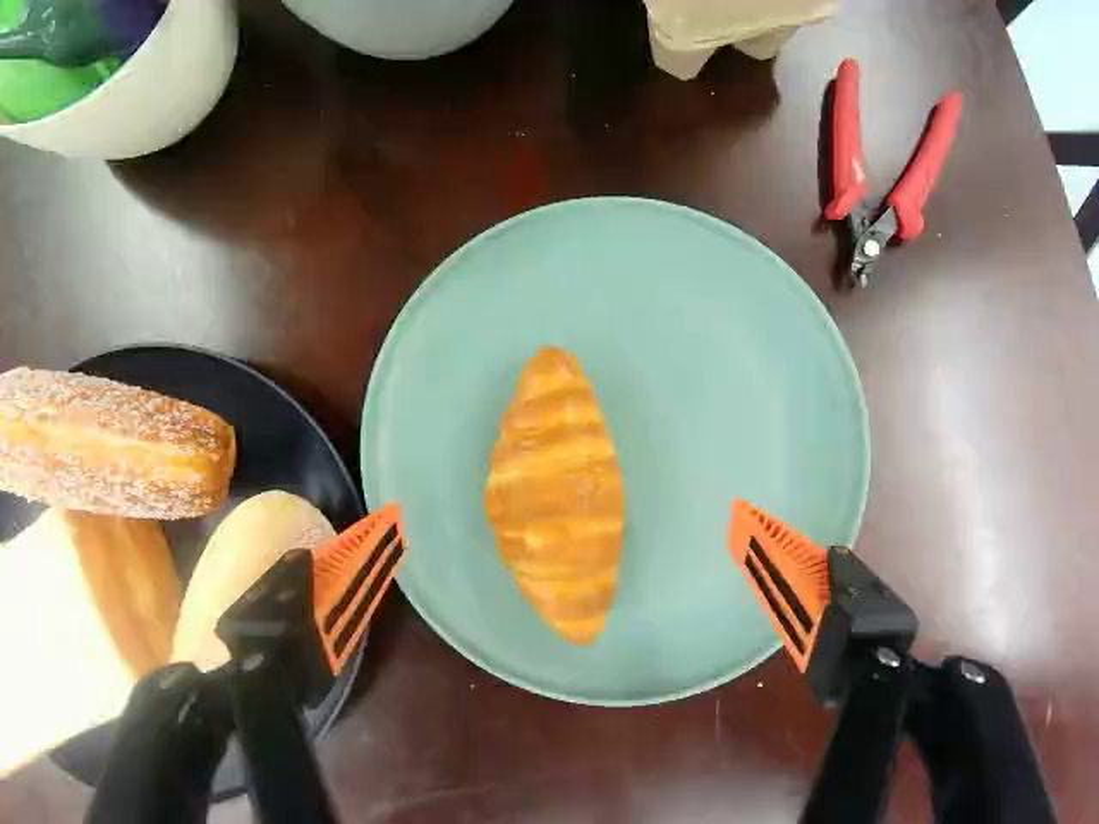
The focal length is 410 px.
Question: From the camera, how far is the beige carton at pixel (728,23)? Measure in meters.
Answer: Estimated at 0.193 m.

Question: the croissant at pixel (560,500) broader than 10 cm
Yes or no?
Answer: no

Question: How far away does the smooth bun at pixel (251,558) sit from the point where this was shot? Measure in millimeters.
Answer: Roughly 178 mm.

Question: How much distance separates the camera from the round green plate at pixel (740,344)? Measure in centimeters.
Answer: 21.9 cm from the camera.

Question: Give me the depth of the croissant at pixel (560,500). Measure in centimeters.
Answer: Roughly 18.0 cm from the viewpoint.

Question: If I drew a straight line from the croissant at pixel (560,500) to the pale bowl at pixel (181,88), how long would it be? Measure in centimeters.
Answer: Just about 29.4 cm.

